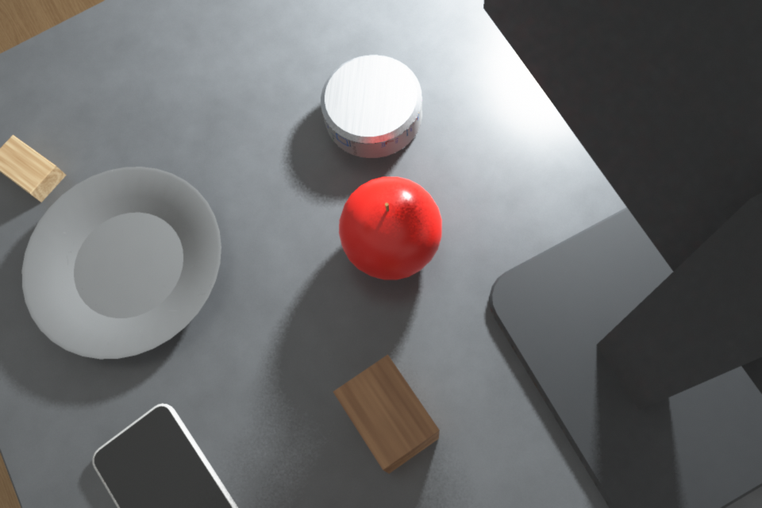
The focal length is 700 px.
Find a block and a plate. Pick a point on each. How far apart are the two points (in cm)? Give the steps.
Block: pixel (387, 414), depth ≈ 46.2 cm
Plate: pixel (121, 263), depth ≈ 58.1 cm
Difference across the image ≈ 24.1 cm
Depth difference = 58.1 − 46.2 = 11.9 cm
Distance = √(difference across the image² + depth difference²) = √(24.1² + 11.9²) = 26.9 cm
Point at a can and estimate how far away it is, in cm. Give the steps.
Location: (371, 106)
Edges: (368, 56), (374, 158)
Size in the image = √((374 − 368)² + (158 − 56)²) = 102 px
True size ≈ 8.8 cm
Depth = focal length × true size / size in the image = 700 × 8.8 / 102 = 60.4 cm
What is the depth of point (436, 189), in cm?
58.7
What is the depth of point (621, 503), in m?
0.487
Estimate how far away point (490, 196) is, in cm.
58.2
